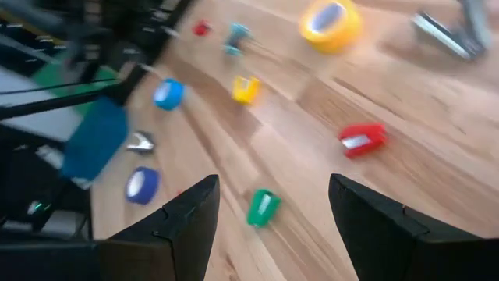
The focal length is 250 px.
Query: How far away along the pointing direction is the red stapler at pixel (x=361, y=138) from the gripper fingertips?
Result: ~10.9 centimetres
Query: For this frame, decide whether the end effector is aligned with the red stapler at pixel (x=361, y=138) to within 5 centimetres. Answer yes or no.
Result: no
